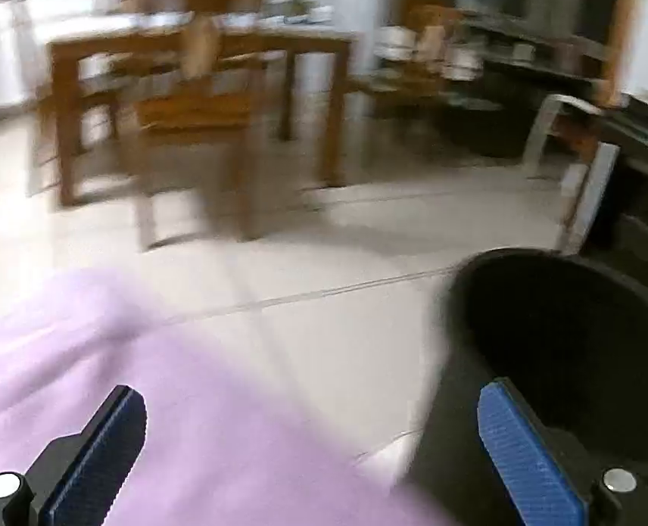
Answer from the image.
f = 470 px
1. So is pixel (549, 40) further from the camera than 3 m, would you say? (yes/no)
yes
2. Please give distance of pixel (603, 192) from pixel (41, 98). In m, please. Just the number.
2.67
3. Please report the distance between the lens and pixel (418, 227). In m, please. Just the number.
2.12
